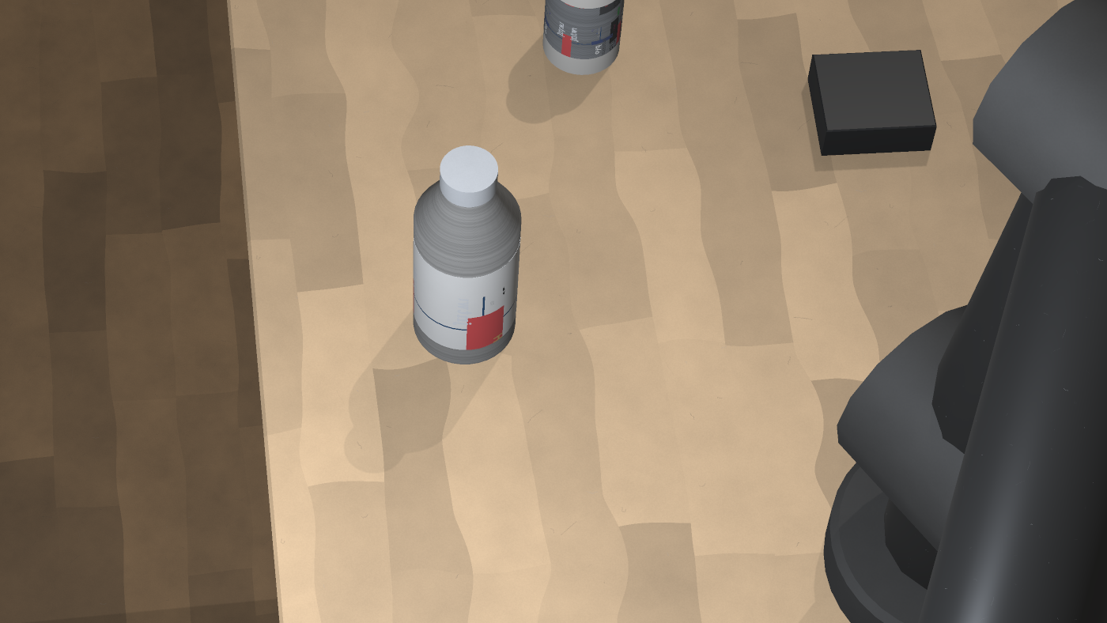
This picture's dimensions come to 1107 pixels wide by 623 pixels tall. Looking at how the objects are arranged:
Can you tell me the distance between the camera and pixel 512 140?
1.635 metres

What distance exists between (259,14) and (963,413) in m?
0.554

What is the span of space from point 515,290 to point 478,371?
0.180 feet

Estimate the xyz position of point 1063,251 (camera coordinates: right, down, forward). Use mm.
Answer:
(214, -25, 1180)

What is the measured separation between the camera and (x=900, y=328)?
1.575m

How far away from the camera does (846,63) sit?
5.398 feet

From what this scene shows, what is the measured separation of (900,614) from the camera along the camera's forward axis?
1.436 metres

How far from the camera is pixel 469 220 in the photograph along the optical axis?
57.24 inches

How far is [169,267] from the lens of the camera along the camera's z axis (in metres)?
2.447

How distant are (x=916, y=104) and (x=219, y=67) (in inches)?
42.37

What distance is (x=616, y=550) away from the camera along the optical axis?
4.886 feet

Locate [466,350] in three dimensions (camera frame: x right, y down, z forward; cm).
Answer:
(-4.7, 2.1, 153.7)

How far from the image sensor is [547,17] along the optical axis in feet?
5.387

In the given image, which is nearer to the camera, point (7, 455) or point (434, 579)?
point (434, 579)

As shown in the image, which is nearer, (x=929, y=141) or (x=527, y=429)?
(x=527, y=429)

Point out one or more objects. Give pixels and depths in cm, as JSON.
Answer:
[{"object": "box", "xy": [871, 103], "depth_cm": 163.0}]

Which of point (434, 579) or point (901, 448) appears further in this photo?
point (434, 579)
